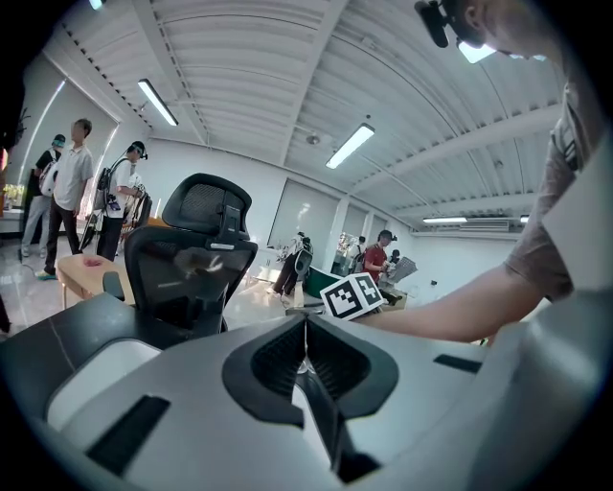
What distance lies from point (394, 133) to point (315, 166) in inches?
75.66

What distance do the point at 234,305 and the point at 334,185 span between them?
11.314 feet

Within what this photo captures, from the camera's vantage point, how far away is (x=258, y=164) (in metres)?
3.140

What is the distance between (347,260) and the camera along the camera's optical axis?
4036 mm

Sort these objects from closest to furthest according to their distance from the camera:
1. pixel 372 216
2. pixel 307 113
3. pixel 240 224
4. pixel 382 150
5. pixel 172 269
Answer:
pixel 172 269 → pixel 240 224 → pixel 307 113 → pixel 382 150 → pixel 372 216

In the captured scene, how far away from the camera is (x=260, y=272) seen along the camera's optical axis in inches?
114.99

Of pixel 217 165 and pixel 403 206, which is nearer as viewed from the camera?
pixel 217 165

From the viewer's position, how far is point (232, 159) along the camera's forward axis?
2.933 metres

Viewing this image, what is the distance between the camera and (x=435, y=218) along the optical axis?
9.653ft

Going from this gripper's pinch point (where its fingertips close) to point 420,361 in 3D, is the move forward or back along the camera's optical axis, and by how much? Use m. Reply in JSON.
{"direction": "back", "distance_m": 0.064}

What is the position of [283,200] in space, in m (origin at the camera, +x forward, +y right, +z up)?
(3.500, -0.566, 1.099)

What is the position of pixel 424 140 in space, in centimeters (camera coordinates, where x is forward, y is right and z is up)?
(142.6, 166.6, 147.3)

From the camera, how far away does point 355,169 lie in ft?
9.242

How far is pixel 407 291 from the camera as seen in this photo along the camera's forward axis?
4.285 meters

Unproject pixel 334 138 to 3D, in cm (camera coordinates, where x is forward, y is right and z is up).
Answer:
(207.4, 47.0, 177.7)

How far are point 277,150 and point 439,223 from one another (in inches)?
194.27

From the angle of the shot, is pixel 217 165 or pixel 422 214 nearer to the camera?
pixel 217 165

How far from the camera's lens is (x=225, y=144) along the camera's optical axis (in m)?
2.744

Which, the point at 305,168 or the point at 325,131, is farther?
the point at 305,168

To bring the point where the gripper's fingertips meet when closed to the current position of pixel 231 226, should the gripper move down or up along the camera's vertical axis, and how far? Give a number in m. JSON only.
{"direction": "up", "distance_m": 0.111}

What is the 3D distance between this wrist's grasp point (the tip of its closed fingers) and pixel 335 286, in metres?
0.136

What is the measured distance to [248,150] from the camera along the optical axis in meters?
2.910

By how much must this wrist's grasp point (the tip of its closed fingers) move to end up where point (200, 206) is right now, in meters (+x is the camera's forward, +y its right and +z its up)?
(0.266, -0.331, 0.170)

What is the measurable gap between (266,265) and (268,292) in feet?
1.837

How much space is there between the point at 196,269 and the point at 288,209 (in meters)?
3.293

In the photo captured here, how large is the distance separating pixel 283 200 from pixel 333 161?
165.2 cm

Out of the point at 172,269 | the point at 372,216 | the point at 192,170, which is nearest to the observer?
the point at 172,269
